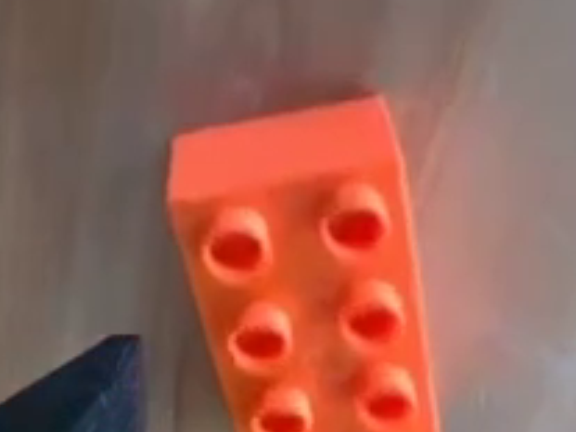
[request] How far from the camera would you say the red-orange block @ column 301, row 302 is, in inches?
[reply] About 4.7 inches.
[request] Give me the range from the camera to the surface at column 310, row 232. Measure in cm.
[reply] About 11.4 centimetres.
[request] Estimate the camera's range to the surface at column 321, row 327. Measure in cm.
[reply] About 12.0 centimetres.
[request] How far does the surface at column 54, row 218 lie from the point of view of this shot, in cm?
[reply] About 14.5 centimetres.
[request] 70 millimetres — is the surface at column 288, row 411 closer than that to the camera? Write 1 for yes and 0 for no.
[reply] 0
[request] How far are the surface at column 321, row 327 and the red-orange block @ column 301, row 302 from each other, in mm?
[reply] About 5 millimetres.
